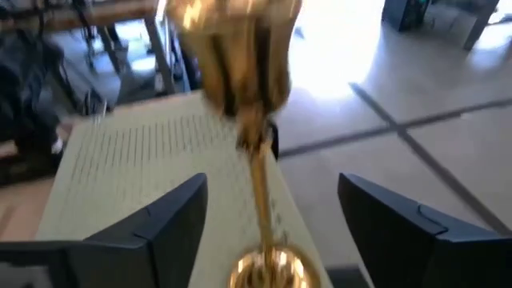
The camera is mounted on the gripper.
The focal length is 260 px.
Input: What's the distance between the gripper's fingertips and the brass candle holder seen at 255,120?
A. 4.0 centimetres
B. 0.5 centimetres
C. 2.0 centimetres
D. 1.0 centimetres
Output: A.
